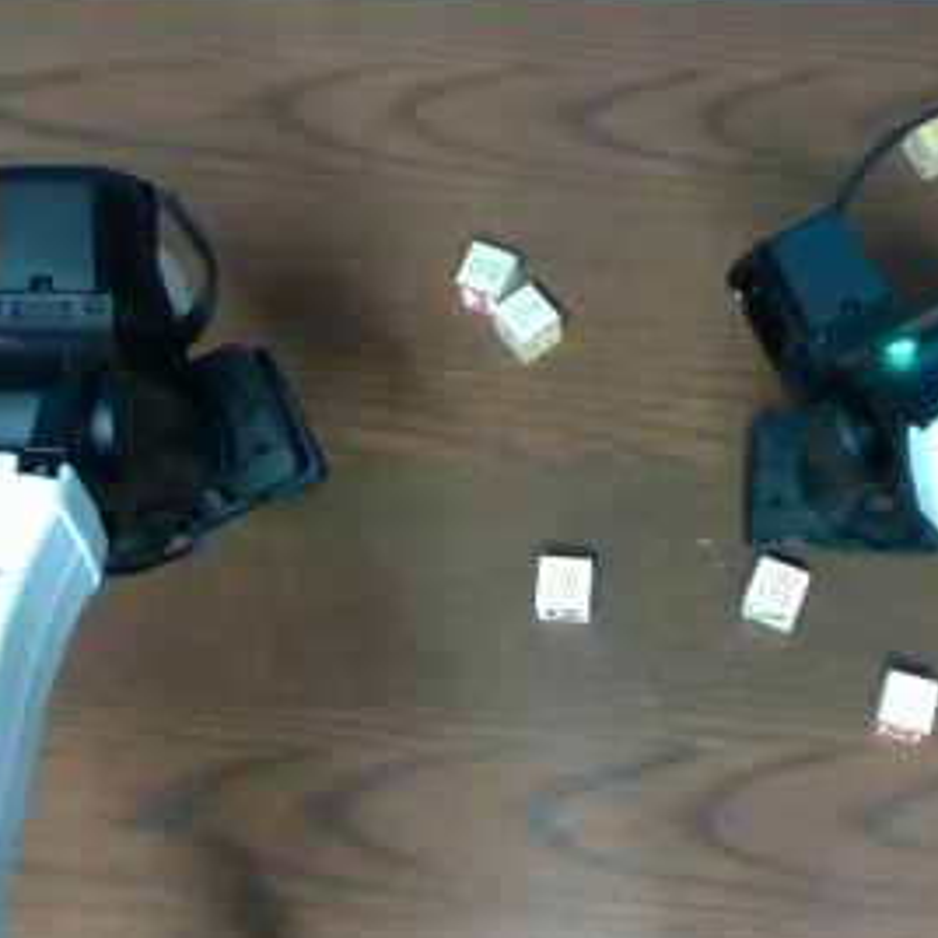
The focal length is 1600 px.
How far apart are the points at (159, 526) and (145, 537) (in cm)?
0.8
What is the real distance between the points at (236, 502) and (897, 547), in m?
0.322
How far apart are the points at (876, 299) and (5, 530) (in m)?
0.367
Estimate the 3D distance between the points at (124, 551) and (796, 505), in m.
0.318
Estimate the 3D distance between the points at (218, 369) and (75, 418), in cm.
18.7
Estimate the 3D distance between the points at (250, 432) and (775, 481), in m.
0.256
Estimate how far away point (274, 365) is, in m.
0.725
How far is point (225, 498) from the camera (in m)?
0.698
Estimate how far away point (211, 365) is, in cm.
70.0
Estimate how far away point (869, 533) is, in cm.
79.2
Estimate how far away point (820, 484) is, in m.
0.750
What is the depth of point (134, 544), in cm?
70.3
